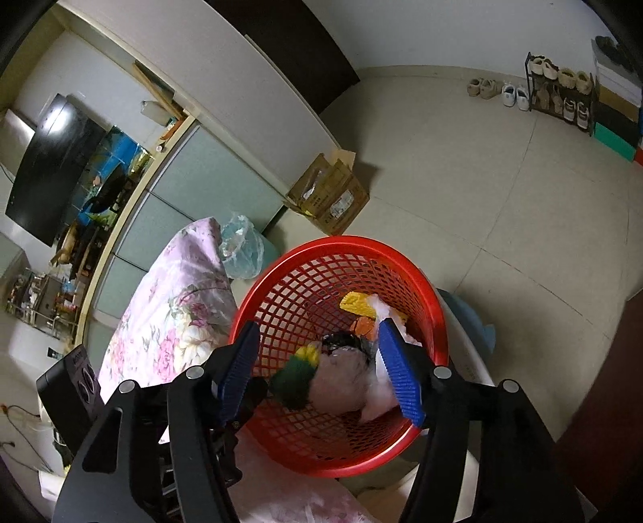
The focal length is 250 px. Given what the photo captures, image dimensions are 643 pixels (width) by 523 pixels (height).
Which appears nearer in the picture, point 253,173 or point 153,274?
point 153,274

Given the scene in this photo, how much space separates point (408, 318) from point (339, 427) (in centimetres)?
13.7

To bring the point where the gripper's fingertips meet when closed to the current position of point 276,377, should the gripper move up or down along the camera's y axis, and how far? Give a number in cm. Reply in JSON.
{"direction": "down", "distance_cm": 7.9}

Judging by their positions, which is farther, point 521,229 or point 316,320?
point 521,229

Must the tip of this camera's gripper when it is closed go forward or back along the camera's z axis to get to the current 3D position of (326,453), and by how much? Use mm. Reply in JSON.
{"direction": "forward", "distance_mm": 33}

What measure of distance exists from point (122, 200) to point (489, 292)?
1718 mm

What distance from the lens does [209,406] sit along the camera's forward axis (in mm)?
65

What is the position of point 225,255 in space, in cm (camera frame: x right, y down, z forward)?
(-42.7, -3.9, 107.8)

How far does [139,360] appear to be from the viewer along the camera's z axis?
0.33 m

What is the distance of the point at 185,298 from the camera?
12.18 inches

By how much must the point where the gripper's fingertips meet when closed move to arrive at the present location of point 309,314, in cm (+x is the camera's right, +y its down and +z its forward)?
(-1.3, 2.4, 16.4)

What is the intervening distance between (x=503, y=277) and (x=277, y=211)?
3.869 ft

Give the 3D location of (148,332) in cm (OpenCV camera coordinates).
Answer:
(-29.2, 11.7, 33.9)

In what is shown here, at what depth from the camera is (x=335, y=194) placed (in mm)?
977

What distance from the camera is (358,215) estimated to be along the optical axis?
1100mm

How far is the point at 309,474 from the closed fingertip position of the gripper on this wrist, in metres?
0.12

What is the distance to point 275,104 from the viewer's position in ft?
2.59

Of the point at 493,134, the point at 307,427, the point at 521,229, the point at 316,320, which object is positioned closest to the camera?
the point at 307,427

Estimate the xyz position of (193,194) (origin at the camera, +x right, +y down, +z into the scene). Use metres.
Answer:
(-0.590, -0.329, 1.030)

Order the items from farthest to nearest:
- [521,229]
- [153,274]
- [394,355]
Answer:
[521,229] > [153,274] > [394,355]

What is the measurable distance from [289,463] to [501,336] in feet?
2.38

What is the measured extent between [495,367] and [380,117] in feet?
4.79

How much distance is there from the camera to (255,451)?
17.2 cm

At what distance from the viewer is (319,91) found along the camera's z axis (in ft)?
5.47

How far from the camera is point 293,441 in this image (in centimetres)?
18.0

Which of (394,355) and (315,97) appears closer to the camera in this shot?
(394,355)

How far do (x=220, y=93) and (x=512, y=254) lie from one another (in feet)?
3.75
